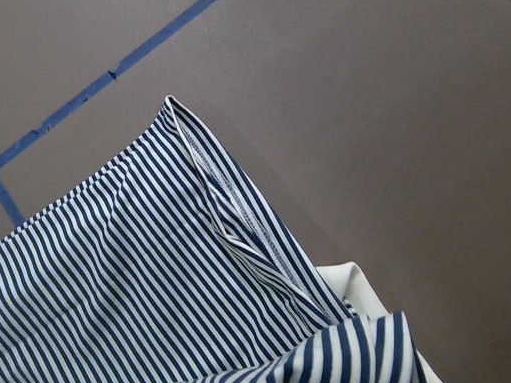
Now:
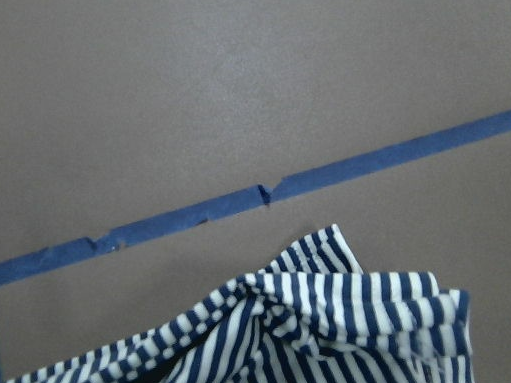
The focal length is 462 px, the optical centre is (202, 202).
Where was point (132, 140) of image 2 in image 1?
[37, 73]
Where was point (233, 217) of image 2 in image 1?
[100, 92]
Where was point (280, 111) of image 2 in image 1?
[109, 26]
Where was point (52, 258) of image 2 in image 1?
[19, 146]
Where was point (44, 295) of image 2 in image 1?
[22, 164]
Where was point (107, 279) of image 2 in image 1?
[48, 145]
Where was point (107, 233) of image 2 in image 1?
[41, 124]
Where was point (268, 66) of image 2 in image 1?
[96, 3]
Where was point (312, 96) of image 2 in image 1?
[124, 10]
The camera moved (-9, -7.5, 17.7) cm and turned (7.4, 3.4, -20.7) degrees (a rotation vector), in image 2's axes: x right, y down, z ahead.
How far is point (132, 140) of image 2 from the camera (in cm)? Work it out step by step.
In image 1: (37, 73)
Lens distortion: small
Corrected for the turn = (37, 73) rotated by (-7.4, -3.4, 20.7) degrees = (58, 79)
Parallax in x = 58 − 132 = -74 px
Pixels from centre = 58 − 202 = -144 px
Depth = (focal length × move right − pixels from centre × move ahead) / parallax = (462 × (-9) − (-144) × 17.7) / (-74) = (-4158 − (-2548.8)) / (-74) = -1609.2 / (-74) = 21.7 cm
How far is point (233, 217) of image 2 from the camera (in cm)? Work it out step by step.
In image 1: (100, 92)
Lens distortion: small
Corrected for the turn = (100, 92) rotated by (-7.4, -3.4, 20.7) degrees = (109, 118)
Parallax in x = 109 − 233 = -124 px
Pixels from centre = 109 − 202 = -93 px
Depth = (focal length × move right − pixels from centre × move ahead) / parallax = (462 × (-9) − (-93) × 17.7) / (-124) = (-4158 − (-1646.1)) / (-124) = -2511.9 / (-124) = 20.3 cm
